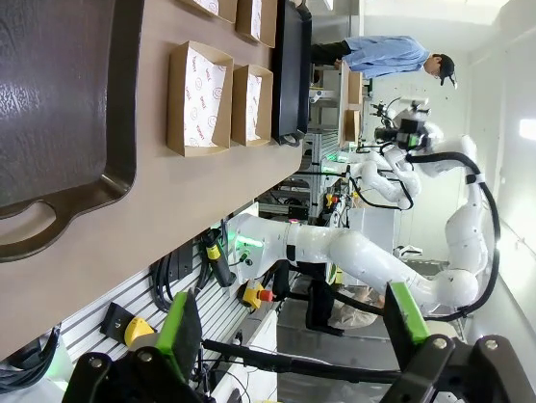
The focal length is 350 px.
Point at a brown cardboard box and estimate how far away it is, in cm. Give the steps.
Pixel: (264, 113)
Edges: (250, 146), (253, 65)
Size in pixels = √((253 − 250)² + (146 − 65)²) = 81 px
Real size ≈ 15.6 cm
Depth = focal length × real size ÷ size in pixels = 350 × 15.6 ÷ 81 = 67.4 cm
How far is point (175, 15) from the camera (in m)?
0.401
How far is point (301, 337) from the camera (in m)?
3.875
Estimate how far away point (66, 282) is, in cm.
26.1
